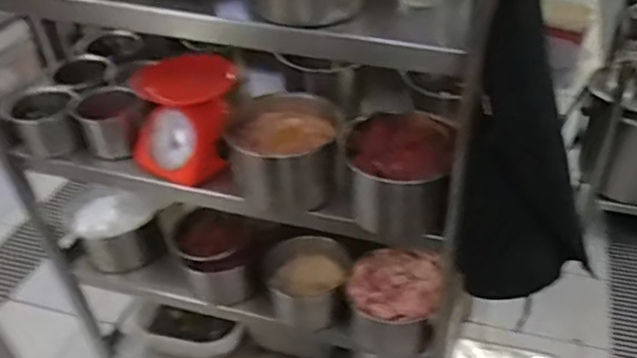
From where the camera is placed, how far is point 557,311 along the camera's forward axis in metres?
1.71

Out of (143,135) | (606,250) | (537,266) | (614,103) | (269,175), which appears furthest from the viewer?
(606,250)

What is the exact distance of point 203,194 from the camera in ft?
3.54

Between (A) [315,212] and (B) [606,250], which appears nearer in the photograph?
(A) [315,212]

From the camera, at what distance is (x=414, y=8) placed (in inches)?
32.95

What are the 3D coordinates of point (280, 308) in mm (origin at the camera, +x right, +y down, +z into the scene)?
(-73, 256, 1168)

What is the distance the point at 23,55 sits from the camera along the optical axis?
2.51m

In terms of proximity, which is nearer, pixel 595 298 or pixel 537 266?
pixel 537 266

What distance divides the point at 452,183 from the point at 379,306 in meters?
0.35

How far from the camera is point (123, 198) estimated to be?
1.35m

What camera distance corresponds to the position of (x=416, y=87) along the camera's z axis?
1.13 m

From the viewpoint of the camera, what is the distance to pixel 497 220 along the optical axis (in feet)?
2.65

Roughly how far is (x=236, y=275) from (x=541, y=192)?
70.7 centimetres

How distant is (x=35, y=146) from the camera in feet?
3.75

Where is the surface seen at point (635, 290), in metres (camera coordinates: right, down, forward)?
(1.017, 0.358, 1.807)

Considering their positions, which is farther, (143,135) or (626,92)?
(626,92)

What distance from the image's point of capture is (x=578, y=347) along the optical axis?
5.412ft

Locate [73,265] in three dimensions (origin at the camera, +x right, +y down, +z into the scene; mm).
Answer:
(-534, 194, 1358)

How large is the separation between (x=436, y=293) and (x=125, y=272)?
696mm

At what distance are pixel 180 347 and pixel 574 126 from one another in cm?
137.1

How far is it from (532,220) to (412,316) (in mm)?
353

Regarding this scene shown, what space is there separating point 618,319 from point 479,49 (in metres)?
1.37

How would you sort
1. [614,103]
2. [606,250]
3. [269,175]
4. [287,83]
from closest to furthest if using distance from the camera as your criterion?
[269,175] → [287,83] → [614,103] → [606,250]
